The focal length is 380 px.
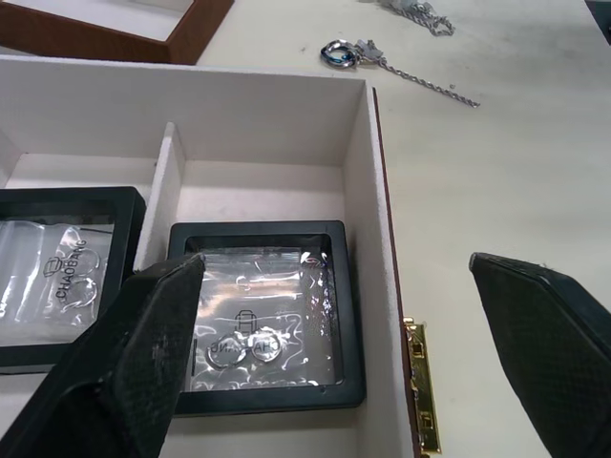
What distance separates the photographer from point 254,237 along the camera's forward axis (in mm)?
149

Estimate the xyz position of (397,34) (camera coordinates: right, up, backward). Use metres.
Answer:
(0.062, 0.131, -0.252)

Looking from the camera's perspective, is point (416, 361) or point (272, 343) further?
point (272, 343)

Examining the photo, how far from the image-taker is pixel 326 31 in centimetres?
24.9

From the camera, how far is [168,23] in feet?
0.761

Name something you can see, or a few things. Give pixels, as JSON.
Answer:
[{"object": "pendant chain", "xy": [410, 77]}]

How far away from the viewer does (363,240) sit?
0.138 metres

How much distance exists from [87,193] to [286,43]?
158 mm

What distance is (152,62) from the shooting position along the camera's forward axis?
201mm

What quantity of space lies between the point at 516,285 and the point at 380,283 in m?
0.041

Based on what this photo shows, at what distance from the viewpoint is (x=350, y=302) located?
13.6 cm

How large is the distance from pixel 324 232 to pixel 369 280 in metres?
0.031

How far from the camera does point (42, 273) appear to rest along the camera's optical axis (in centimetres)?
14.1

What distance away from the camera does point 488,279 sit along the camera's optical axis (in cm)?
9.0

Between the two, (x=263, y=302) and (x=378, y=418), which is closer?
(x=378, y=418)

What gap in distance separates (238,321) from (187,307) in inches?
2.22

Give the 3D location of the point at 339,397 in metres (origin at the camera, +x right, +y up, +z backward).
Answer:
(0.011, -0.054, -0.120)
